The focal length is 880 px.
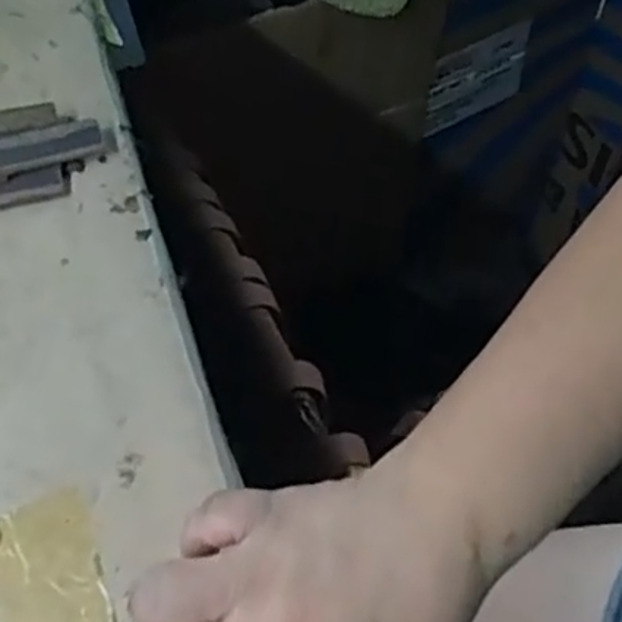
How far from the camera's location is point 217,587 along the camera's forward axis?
28.6cm

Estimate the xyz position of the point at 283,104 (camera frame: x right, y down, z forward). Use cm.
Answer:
(-3.0, -22.2, 92.6)

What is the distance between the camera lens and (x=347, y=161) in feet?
3.341

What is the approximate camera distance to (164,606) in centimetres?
28.4

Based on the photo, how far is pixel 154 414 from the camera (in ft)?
1.223

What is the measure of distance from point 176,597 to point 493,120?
91.1 cm

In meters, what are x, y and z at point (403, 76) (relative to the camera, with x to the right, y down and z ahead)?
(0.100, -0.253, 0.921)

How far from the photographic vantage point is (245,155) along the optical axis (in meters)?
0.988

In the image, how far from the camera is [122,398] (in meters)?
0.375

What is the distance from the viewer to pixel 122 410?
0.373 meters

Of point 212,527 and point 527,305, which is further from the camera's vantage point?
point 527,305

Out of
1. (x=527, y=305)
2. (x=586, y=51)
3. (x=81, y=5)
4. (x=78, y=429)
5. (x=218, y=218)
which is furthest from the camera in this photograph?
(x=586, y=51)

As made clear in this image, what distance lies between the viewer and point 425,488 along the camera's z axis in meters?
0.296

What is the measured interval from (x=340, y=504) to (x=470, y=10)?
71.2 centimetres

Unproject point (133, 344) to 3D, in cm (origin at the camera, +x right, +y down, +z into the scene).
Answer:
(-7.6, 1.3, 38.9)

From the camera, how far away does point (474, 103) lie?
104.0 cm

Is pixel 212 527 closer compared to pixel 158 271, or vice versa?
pixel 212 527

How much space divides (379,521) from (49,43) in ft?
1.069

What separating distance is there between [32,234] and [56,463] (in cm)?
11.1

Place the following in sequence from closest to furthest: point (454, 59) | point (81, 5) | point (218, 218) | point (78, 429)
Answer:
1. point (78, 429)
2. point (81, 5)
3. point (218, 218)
4. point (454, 59)

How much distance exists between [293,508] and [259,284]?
32.5cm

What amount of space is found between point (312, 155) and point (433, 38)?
0.656ft

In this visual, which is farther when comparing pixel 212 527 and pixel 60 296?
pixel 60 296
